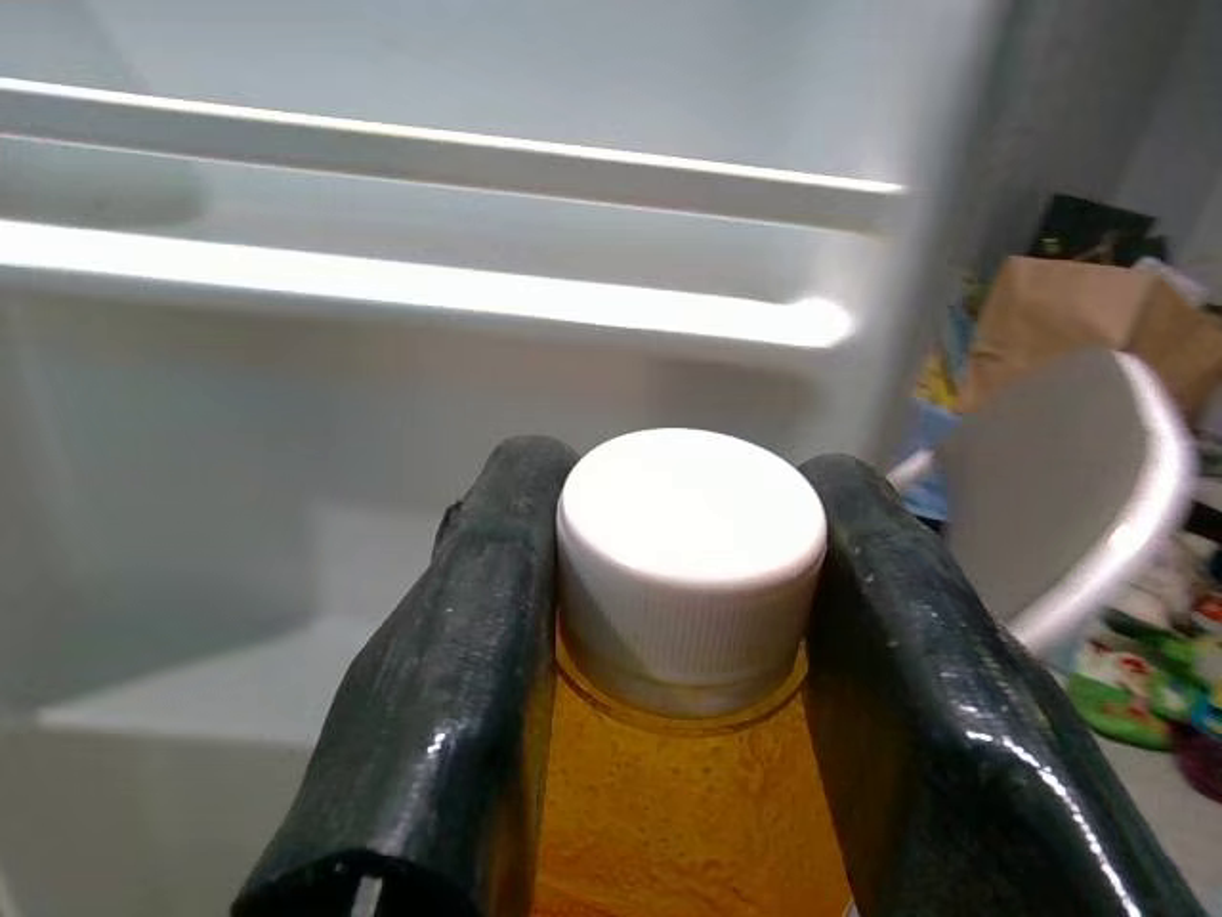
From what you can see, is the white cap at pixel (694, 533) narrow enough to fit between fingers opened to 0.5 inches?
Options: No | Yes
No

Assuming the bottle stays put, should the white cap at pixel (694, 533) be carried down or up in the picture to reach it?
Options: up | down
down

